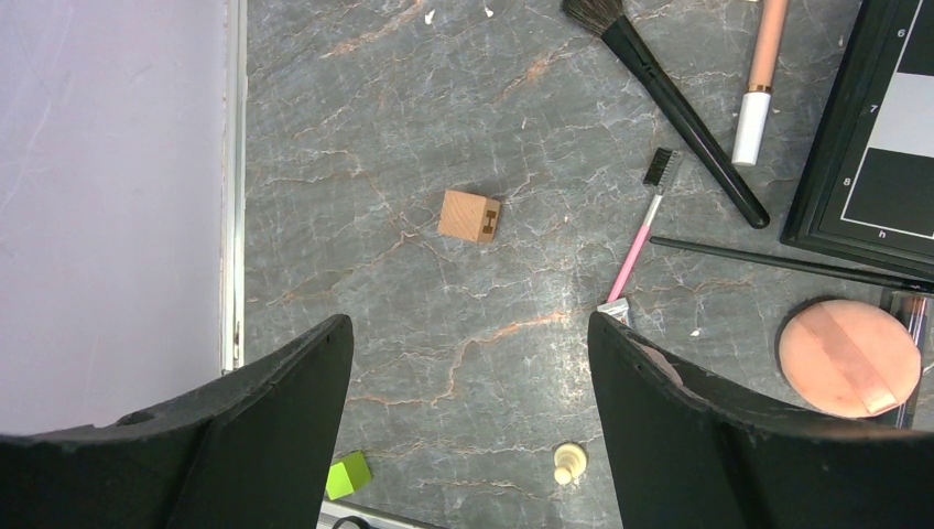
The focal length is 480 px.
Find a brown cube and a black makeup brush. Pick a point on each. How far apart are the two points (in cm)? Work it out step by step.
Brown cube: at (468, 209), depth ~ 31.1 cm
Black makeup brush: at (643, 65), depth ~ 28.8 cm
Gap in the image plane ~ 13.7 cm
Depth gap = 31.1 - 28.8 = 2.3 cm
Distance = sqrt(gap in the image plane**2 + depth gap**2) = sqrt(13.7**2 + 2.3**2) = 13.9 cm
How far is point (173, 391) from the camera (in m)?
0.460
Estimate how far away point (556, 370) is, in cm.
32.1
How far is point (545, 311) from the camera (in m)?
0.323
